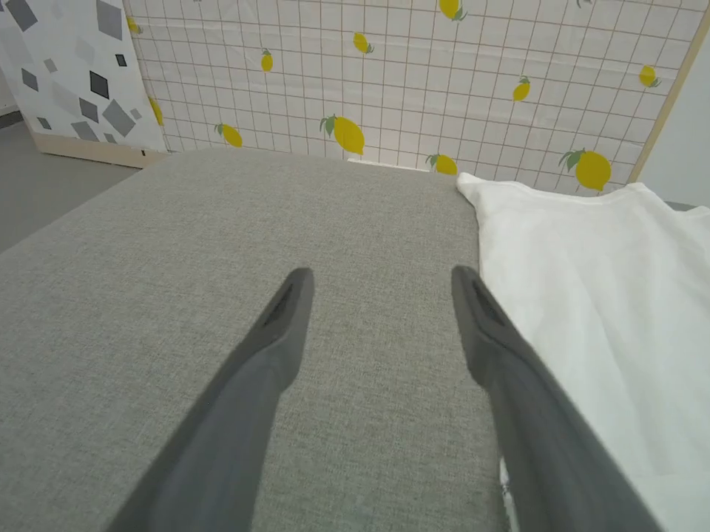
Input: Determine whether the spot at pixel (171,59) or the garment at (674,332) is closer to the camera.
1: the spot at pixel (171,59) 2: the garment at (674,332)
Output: 2
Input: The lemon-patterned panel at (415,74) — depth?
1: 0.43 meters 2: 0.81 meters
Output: 2
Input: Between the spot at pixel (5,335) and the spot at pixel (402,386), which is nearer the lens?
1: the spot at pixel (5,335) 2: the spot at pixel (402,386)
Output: 2
